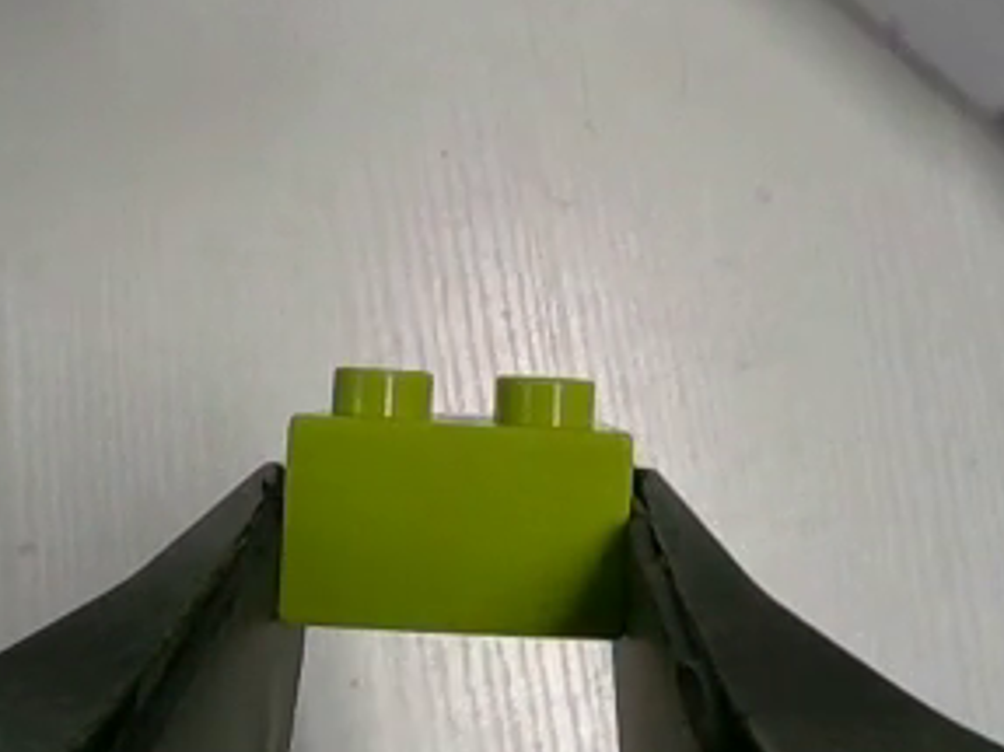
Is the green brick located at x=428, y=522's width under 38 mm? yes
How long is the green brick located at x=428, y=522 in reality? 31 mm
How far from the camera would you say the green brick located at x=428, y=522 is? 124 mm
